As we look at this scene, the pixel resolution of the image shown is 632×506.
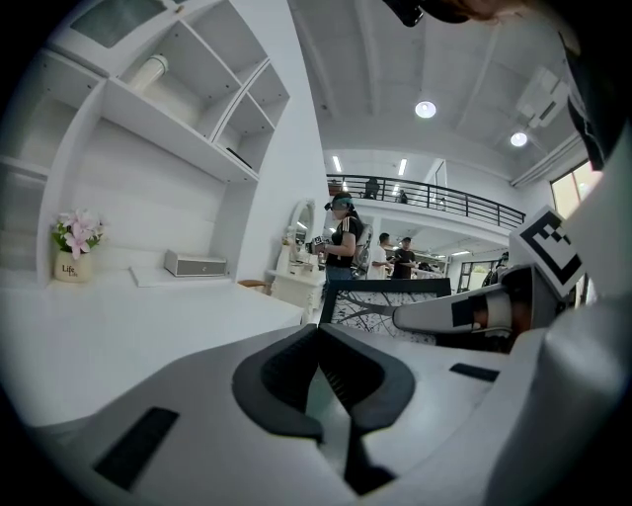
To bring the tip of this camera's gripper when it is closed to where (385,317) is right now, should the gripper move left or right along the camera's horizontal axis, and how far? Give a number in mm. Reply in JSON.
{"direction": "right", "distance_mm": 69}

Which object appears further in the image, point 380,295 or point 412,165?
point 412,165

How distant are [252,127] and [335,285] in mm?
923

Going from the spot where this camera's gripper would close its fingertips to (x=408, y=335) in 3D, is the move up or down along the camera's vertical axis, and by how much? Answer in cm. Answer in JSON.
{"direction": "down", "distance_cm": 2.7}

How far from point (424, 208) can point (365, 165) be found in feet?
8.13

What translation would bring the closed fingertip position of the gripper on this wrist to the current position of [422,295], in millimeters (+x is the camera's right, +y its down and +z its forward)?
(103, -9, 24)

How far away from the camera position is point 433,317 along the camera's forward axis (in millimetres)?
98

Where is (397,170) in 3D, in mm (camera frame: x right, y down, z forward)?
(2789, -2833, 4335)

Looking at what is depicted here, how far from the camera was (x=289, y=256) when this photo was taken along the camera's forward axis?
1.32 metres

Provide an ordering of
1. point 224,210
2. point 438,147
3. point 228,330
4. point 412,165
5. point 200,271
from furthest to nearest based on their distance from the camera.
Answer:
point 412,165, point 438,147, point 224,210, point 200,271, point 228,330

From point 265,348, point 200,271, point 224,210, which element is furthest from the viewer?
point 224,210

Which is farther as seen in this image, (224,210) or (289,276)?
(289,276)

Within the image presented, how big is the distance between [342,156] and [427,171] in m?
3.01

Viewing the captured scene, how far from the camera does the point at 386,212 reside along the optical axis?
12.239ft

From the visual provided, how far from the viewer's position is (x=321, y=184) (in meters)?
2.06

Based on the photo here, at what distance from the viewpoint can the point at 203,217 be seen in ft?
2.13

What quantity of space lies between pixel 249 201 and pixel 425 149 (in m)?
5.35

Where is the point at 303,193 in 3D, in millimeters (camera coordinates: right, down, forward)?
(-134, -677, 1603)

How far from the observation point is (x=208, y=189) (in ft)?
2.08

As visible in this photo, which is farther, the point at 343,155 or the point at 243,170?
the point at 343,155

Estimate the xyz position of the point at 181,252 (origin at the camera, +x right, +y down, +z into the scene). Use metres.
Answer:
(-0.634, -0.005, 0.565)

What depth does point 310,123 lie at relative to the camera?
139.8 cm

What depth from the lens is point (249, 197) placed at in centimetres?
66.1

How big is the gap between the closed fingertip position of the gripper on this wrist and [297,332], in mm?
26

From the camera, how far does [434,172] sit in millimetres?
3940

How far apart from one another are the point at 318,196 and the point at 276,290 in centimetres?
143.5

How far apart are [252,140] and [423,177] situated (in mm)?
5761
